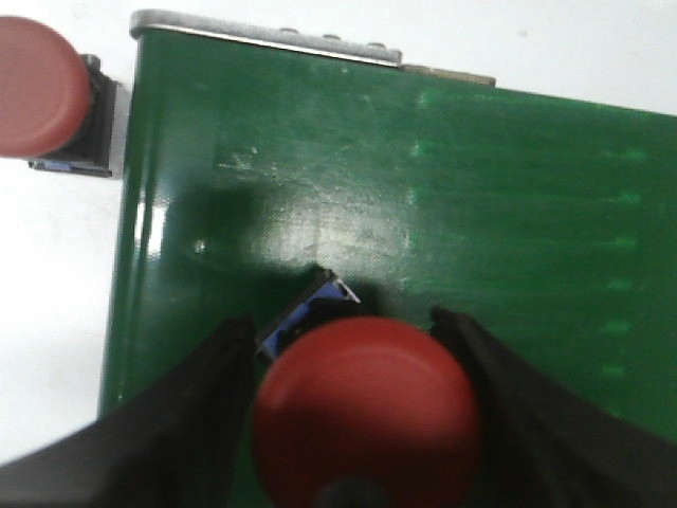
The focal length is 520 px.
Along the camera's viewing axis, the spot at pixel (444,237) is 16.6 centimeters out.
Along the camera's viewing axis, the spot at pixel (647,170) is 17.7 centimeters out.
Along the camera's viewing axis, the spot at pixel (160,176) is 15.1 centimeters out.
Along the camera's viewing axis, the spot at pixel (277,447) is 9.0 centimeters out.
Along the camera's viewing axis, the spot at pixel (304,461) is 8.9 centimeters out.
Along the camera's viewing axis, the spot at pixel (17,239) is 20.7 centimeters out.
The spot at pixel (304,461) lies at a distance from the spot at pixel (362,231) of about 8.4 centimeters.
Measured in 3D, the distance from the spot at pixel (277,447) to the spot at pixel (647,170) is 15.6 centimeters.
